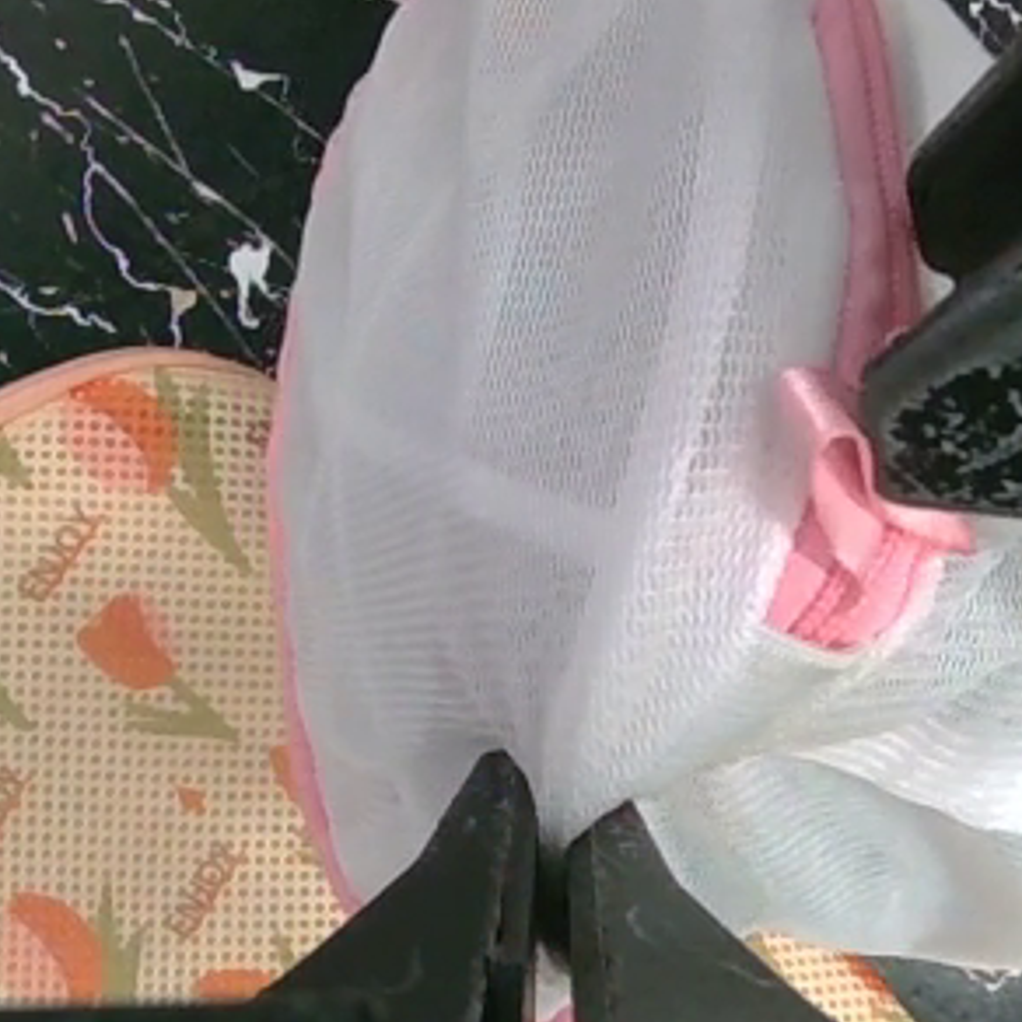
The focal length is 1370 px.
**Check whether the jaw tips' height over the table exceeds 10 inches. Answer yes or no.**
No.

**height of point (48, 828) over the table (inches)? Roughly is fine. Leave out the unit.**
1

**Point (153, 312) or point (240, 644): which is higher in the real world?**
point (240, 644)

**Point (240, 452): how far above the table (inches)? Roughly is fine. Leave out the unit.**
1

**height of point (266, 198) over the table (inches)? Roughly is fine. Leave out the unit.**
0

